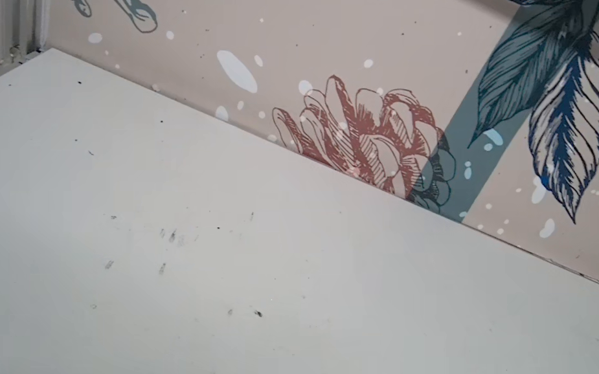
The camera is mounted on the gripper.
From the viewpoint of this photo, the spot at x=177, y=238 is 37.4 centimeters away.
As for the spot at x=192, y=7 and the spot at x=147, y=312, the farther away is the spot at x=192, y=7.
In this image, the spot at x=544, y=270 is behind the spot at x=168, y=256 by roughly 23.4 centimeters.
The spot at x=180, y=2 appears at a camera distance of 53.4 centimeters.
